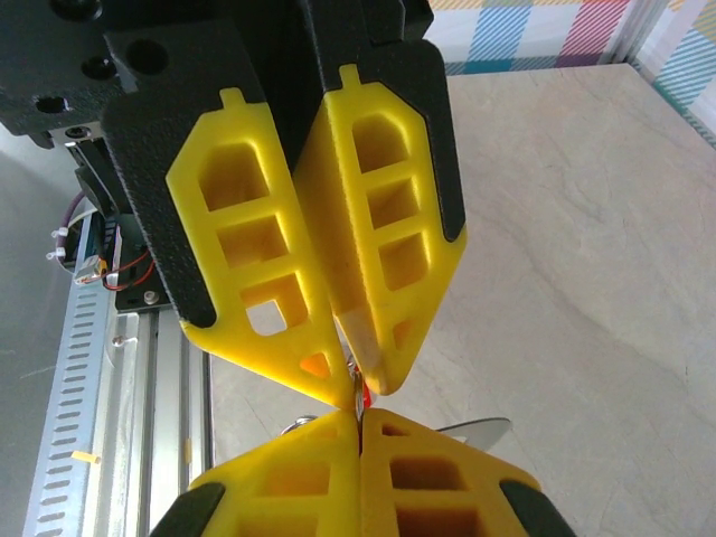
### Give the 3D distance separating pixel <434, 427> and pixel <147, 448>. (Unit: cm) Reply in plain English.
Going straight from pixel <434, 427> to pixel <147, 448> covers 24.3 centimetres.

### How far away from the viewer does pixel <434, 427> sit (cm)? Reply in plain English.
The estimated depth of pixel <434, 427> from the camera is 38.2 centimetres.

### Please give distance of pixel <479, 382> from pixel <613, 182>. (Unit: cm) Reply in plain English.
The vector from pixel <479, 382> to pixel <613, 182> has a length of 35.3 centimetres.

### Does pixel <245, 54> lie farther from the camera than pixel <147, 448>?
No.

### What is the Euclidean distance between pixel <592, 85> and pixel <245, 54> (cm)? Reply in plain English.
The real-world distance between pixel <592, 85> and pixel <245, 54> is approximately 78.9 centimetres.

### Tell me if pixel <86, 442> is farther away than pixel <613, 182>.
No.

### Depth to pixel <592, 85>, please. (Unit: cm) Reply in plain English.
The z-distance from the camera to pixel <592, 85> is 70.0 centimetres.

